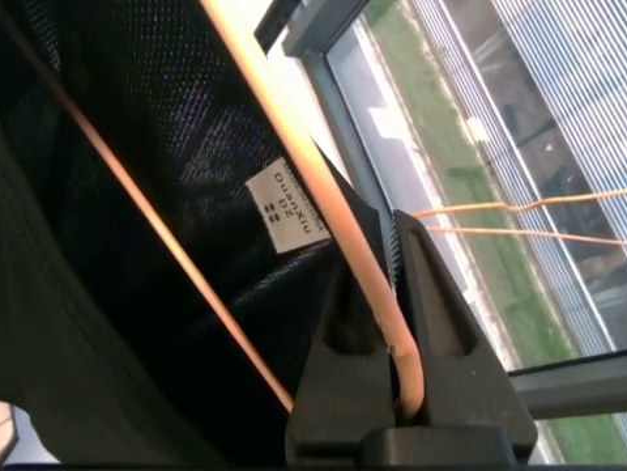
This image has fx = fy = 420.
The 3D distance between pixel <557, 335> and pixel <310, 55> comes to 1.43 meters.
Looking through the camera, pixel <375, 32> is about 1.55 meters away.
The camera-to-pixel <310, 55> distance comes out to 1.79 meters.
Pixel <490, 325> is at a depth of 1.39 meters.
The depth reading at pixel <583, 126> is 1.10 meters.
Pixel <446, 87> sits 1.39 meters from the camera.
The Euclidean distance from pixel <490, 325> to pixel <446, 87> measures 0.82 meters.
